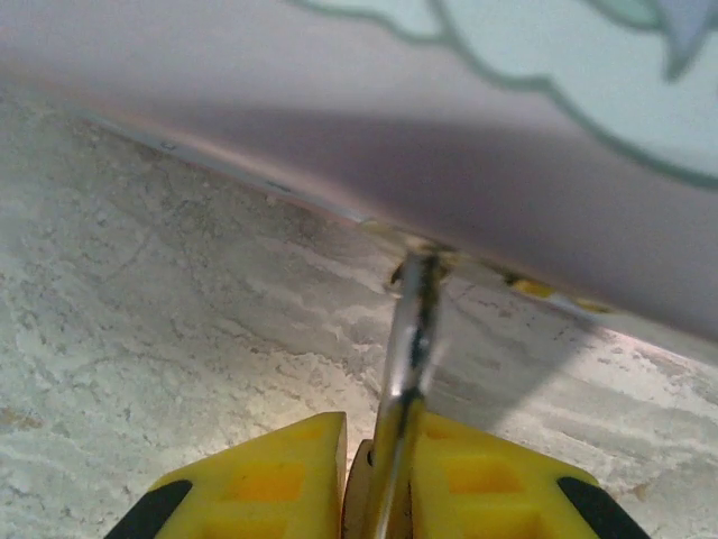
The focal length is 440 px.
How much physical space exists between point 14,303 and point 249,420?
0.058 metres

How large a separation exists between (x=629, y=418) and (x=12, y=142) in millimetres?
157

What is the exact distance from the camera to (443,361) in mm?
104

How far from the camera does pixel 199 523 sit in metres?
0.055

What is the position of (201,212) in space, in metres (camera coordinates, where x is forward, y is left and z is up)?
(0.098, 0.036, 0.013)

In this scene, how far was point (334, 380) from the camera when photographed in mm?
103

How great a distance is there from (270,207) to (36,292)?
55 millimetres

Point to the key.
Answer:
(414,326)

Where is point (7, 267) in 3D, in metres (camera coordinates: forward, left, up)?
(0.096, 0.079, 0.001)

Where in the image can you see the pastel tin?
(539, 125)

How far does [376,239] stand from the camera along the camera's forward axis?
101mm

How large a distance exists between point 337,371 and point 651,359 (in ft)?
0.255

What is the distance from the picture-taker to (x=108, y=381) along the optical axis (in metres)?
0.099

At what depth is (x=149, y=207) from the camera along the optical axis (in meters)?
0.097

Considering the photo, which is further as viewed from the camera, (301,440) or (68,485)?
(68,485)

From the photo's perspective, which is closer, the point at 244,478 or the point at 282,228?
the point at 244,478

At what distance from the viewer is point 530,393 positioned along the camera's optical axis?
10.6cm

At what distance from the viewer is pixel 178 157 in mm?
95

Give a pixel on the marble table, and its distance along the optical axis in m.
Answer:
[169, 292], 0.099 m
